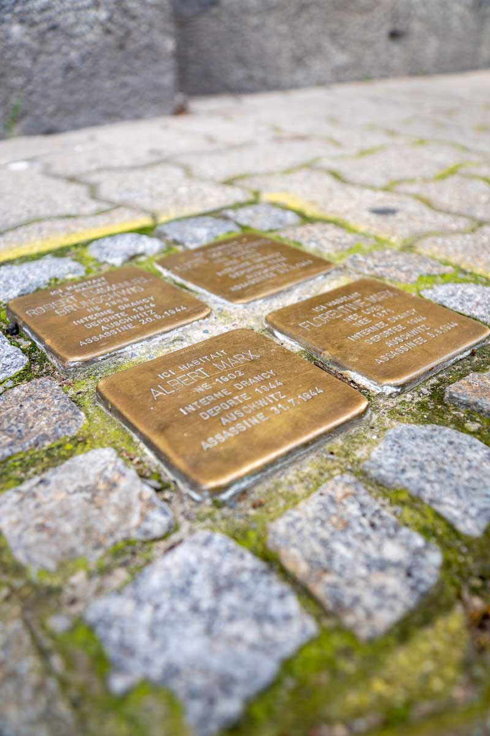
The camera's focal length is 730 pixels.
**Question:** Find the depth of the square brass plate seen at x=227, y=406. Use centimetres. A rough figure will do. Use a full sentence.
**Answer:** The depth of the square brass plate seen at x=227, y=406 is 33 centimetres.

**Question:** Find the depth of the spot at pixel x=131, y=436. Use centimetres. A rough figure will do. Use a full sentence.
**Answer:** The depth of the spot at pixel x=131, y=436 is 33 centimetres.

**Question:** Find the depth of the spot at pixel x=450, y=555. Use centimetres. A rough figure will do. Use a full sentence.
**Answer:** The depth of the spot at pixel x=450, y=555 is 29 centimetres.

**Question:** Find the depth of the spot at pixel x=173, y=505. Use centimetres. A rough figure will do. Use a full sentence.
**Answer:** The depth of the spot at pixel x=173, y=505 is 30 centimetres.

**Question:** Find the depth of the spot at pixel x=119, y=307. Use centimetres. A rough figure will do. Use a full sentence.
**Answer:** The depth of the spot at pixel x=119, y=307 is 39 centimetres.

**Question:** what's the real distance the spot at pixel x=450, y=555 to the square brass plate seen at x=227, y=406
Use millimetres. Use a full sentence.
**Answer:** Measured point to point, the spot at pixel x=450, y=555 and the square brass plate seen at x=227, y=406 are 112 millimetres apart.

